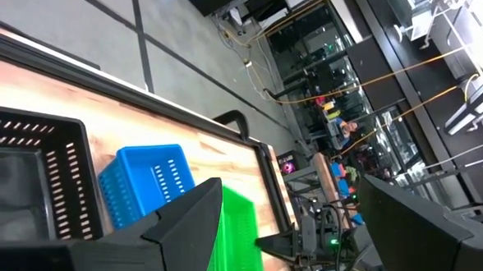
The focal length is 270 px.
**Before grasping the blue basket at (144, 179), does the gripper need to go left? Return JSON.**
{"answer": true}

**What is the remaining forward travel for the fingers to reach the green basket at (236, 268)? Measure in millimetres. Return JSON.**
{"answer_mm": 274}

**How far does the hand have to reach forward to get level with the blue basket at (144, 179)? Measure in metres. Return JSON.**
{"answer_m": 0.259}

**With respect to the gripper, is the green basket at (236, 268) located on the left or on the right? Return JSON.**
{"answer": "left"}

